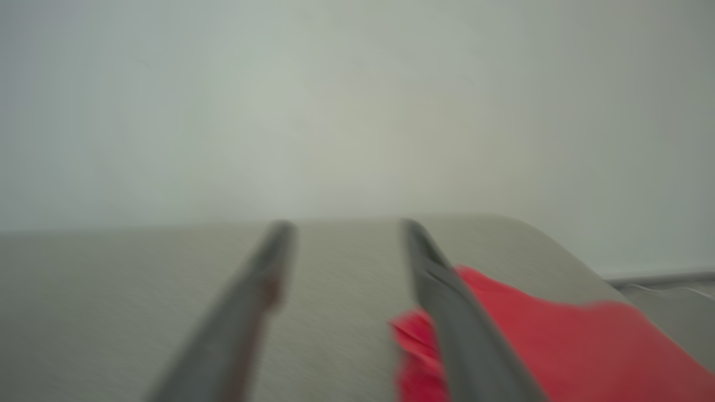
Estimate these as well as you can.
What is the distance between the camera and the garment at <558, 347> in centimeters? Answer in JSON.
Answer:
{"result_cm": 19.1}
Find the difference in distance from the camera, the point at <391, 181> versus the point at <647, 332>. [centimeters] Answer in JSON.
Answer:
{"result_cm": 35.8}
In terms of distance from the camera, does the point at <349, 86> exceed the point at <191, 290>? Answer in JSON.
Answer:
{"result": true}
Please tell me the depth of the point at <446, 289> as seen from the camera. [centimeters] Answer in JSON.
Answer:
{"result_cm": 7.7}
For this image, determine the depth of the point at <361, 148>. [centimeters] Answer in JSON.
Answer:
{"result_cm": 52.2}
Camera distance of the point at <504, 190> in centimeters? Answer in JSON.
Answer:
{"result_cm": 55.8}
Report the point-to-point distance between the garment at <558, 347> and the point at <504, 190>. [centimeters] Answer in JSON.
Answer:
{"result_cm": 41.9}
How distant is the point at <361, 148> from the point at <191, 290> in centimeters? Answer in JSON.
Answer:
{"result_cm": 35.8}
